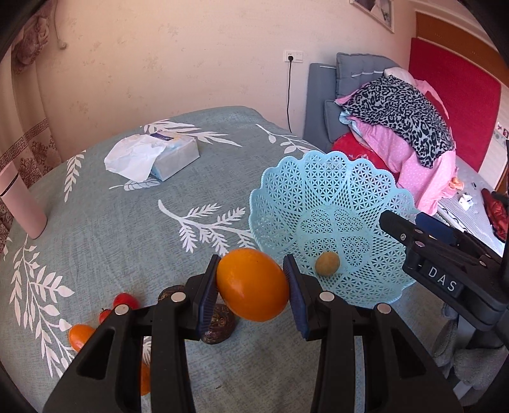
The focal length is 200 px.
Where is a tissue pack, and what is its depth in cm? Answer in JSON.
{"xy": [177, 157], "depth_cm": 30.7}
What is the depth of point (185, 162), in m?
0.326
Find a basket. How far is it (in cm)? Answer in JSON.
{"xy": [311, 205], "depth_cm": 26.3}
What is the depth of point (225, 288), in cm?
9.3
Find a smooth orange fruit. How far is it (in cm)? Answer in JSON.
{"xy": [253, 287], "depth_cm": 9.0}
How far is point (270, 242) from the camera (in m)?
0.200
